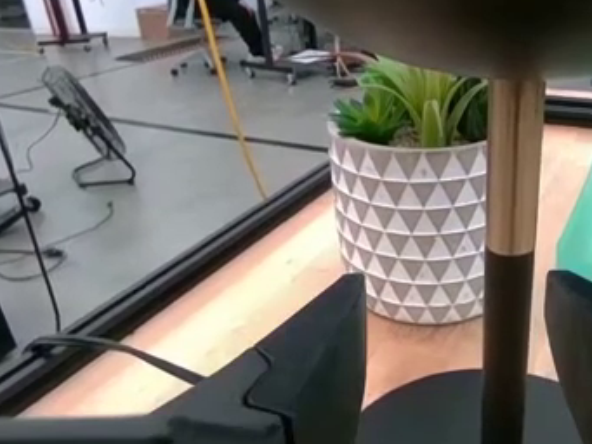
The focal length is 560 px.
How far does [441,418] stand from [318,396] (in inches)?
8.15

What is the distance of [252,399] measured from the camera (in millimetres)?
63

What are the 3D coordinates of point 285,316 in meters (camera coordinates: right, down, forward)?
(-0.005, 0.064, 0.395)

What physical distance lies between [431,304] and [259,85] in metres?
3.818

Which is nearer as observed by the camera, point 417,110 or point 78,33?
point 417,110

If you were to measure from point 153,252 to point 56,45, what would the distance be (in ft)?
11.533

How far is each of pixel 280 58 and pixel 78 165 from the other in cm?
179.0

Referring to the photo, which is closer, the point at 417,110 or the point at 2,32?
the point at 417,110

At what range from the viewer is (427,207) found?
328 mm

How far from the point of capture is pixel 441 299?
0.354 metres

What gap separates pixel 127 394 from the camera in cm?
34.4

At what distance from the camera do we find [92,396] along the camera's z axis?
0.347m

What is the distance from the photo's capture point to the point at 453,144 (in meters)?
0.331

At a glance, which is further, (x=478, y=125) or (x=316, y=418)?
(x=478, y=125)

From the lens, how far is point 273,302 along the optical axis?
1.354 ft

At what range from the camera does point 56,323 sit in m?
1.912

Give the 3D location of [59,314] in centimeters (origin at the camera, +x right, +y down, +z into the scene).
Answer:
(-72.0, 28.6, 193.0)
